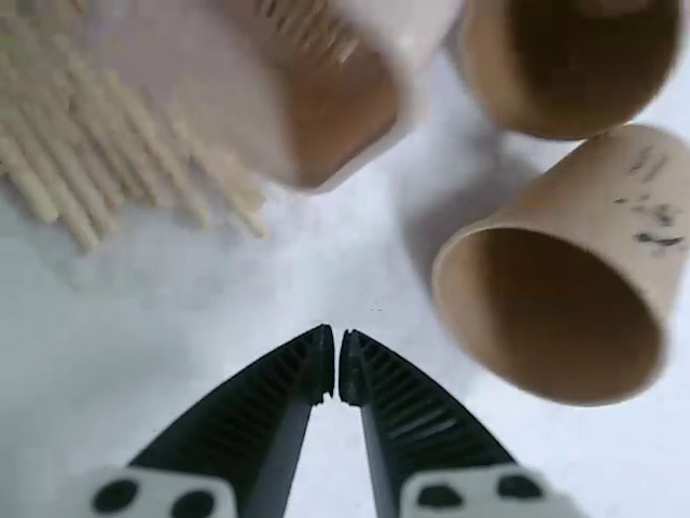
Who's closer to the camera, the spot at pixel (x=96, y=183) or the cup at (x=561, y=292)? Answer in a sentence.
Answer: The spot at pixel (x=96, y=183) is closest.
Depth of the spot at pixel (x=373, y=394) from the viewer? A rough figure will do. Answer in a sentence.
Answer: The depth is 104mm.
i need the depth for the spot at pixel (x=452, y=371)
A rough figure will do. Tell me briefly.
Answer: Looks like 187mm.
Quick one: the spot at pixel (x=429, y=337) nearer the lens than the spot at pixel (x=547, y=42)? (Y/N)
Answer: Y
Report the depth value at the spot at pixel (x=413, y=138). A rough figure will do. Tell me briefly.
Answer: Roughly 189mm.
